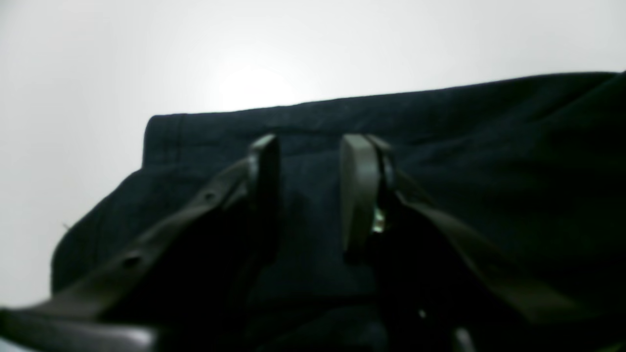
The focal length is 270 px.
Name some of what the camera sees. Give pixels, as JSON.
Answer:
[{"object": "cloth", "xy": [488, 162]}]

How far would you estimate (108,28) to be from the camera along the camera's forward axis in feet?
0.814

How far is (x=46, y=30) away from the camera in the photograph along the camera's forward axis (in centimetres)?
26.1

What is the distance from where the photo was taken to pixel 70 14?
267mm

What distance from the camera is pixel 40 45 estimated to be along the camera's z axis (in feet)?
0.827
